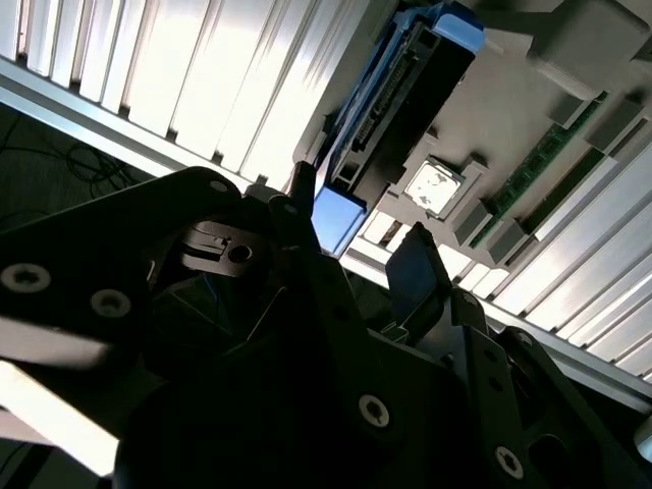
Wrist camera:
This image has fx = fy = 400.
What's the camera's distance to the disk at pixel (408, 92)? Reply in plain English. About 14.5 centimetres.
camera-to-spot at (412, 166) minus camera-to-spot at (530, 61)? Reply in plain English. About 15.1 centimetres further away.
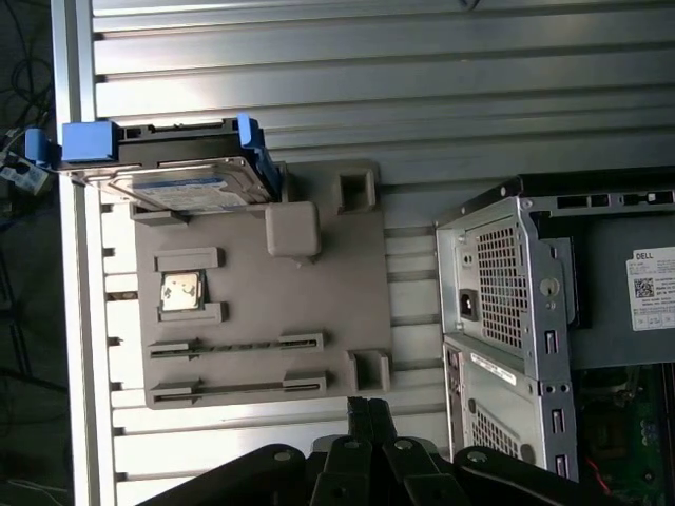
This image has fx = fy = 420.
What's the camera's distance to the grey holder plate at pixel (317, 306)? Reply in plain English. About 36.5 centimetres.
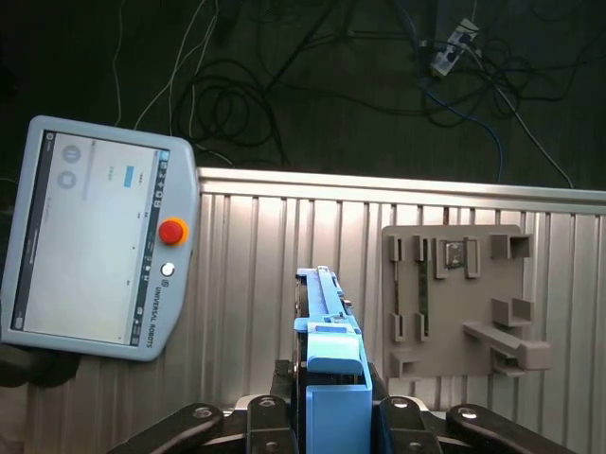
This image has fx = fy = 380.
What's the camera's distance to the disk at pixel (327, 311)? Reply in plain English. About 14.3 centimetres.
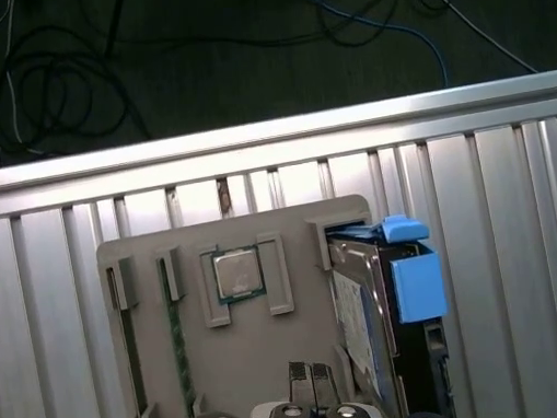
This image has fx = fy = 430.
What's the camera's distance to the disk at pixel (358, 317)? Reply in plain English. About 23.7 centimetres.
